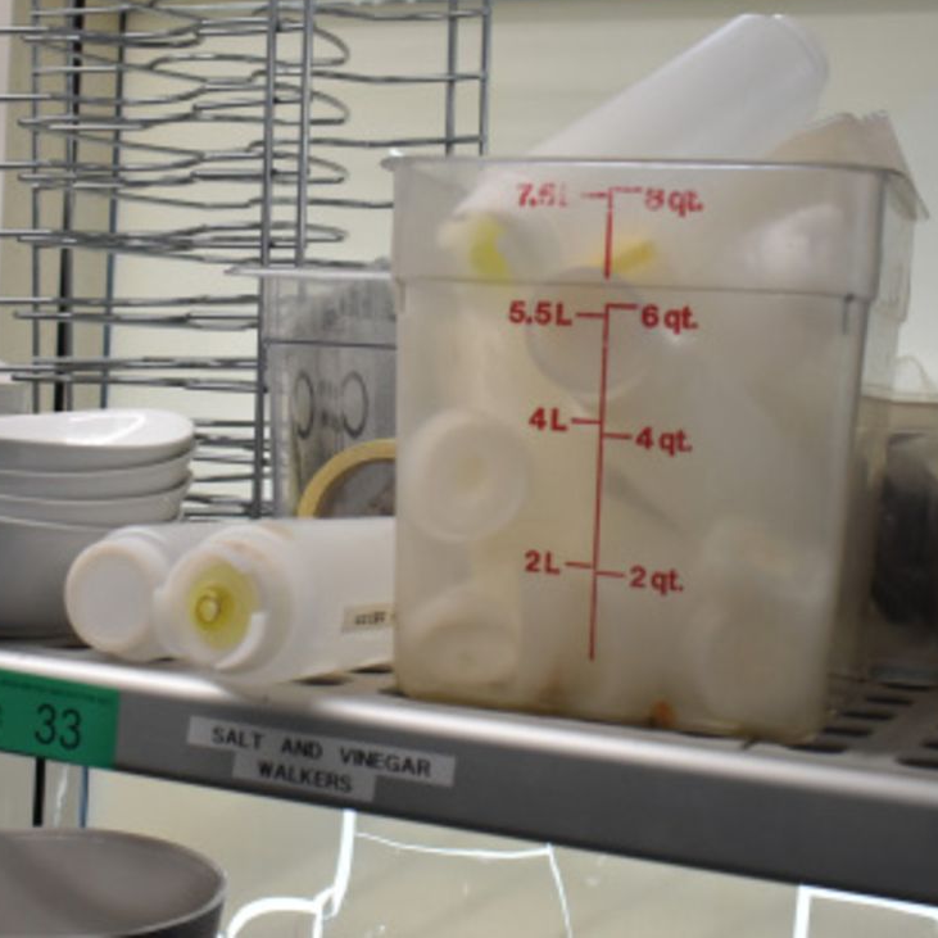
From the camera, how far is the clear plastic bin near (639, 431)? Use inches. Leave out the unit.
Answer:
38.8
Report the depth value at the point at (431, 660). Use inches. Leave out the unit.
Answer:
40.4
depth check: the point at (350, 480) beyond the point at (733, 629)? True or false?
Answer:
true
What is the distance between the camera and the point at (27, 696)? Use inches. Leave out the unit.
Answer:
42.3
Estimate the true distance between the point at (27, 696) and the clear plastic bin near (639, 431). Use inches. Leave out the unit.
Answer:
11.4
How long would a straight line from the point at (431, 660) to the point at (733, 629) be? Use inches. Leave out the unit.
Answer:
5.0
